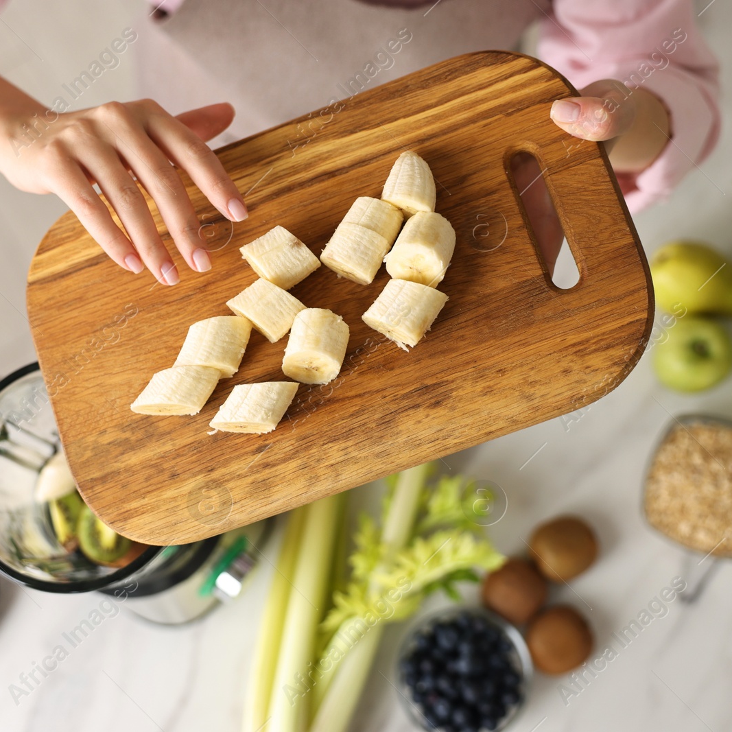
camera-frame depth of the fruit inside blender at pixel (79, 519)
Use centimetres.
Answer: 52.2
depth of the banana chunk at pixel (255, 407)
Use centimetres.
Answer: 43.1
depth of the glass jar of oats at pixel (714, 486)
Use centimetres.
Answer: 59.2
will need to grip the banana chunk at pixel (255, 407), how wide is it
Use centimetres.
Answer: 2.7
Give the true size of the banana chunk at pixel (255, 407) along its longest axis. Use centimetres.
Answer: 4.8
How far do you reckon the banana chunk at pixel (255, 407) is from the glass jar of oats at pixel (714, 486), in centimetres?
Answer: 35.1
